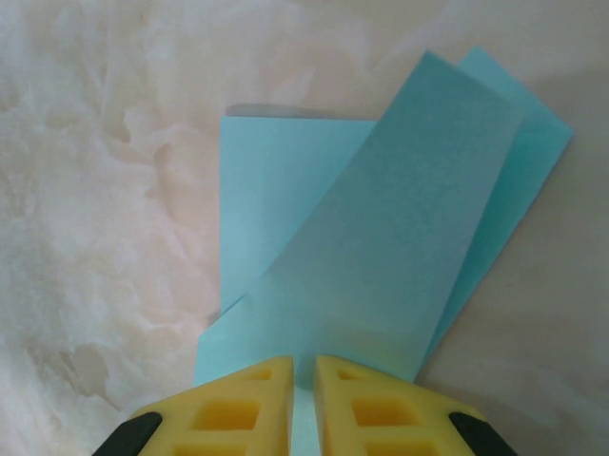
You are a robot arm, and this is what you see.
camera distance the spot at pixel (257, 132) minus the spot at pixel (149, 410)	2.4 cm.
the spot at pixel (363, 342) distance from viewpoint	8.2 cm.
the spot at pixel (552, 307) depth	6.6 cm.
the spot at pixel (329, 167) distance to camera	8.0 cm.
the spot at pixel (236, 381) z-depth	7.6 cm.
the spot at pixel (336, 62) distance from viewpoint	7.7 cm.
